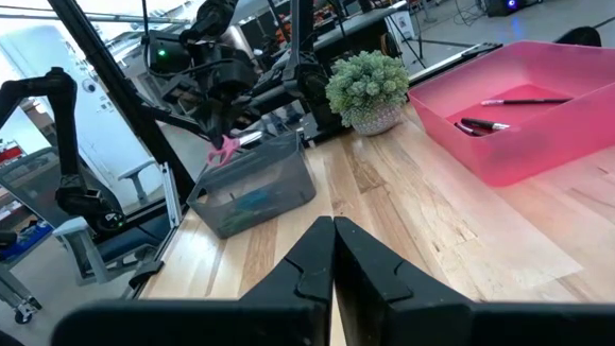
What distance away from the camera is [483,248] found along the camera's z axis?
31.0 cm

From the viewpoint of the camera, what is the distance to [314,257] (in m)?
0.076

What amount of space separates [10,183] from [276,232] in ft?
5.791

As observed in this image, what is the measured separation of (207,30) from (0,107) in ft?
1.589

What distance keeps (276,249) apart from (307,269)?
1.318 feet

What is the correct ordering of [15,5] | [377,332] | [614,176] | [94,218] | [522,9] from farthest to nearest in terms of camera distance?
[522,9]
[15,5]
[94,218]
[614,176]
[377,332]

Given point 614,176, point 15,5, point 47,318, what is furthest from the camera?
point 15,5

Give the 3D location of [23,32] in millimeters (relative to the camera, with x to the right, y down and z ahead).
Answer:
(-2952, -1465, 3525)

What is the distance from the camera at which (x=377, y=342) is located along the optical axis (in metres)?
0.065

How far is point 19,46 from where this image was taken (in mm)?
3487

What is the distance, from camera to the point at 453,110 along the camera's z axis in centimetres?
57.3

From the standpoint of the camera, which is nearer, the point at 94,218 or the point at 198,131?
the point at 198,131

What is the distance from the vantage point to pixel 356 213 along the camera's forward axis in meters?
0.451

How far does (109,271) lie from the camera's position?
172.5cm

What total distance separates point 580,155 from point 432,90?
25.2 cm

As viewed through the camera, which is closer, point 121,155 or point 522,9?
point 121,155

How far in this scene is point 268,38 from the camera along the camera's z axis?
14.912 feet

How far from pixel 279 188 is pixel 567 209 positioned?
0.348 metres

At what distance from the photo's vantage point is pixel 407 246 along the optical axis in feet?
1.169

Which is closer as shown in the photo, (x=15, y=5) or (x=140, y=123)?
(x=140, y=123)

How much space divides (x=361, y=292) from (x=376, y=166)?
0.480 m

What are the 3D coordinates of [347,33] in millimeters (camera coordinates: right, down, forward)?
(140, -486, 1204)

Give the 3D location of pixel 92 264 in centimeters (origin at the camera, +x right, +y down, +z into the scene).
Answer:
(-104.9, 44.9, 166.5)
